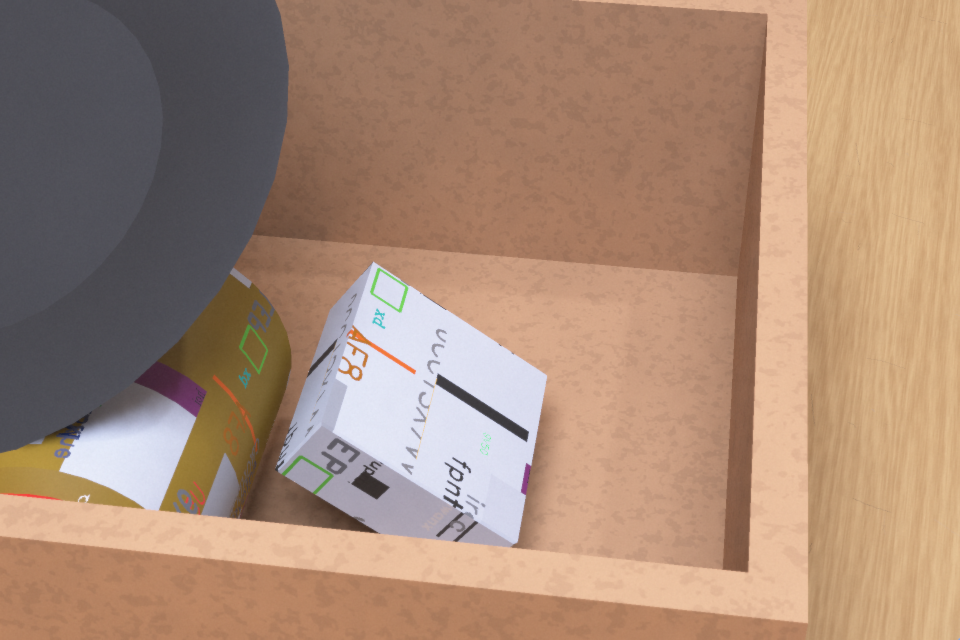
Query: Estimate the distance between the camera and the box at (x=415, y=419). Use inches. Round it.
Result: From the lens, the box at (x=415, y=419) is about 22 in away.
Query: Which is farther out, the spot at (x=518, y=290) or the spot at (x=347, y=510)?
Result: In terms of distance to the camera, between the spot at (x=518, y=290) and the spot at (x=347, y=510) the larger belongs to the spot at (x=518, y=290).
Query: Tell which is farther away: the spot at (x=509, y=391) or the spot at (x=533, y=290).
Result: Between the spot at (x=509, y=391) and the spot at (x=533, y=290), the more distant from the lens is the spot at (x=533, y=290).
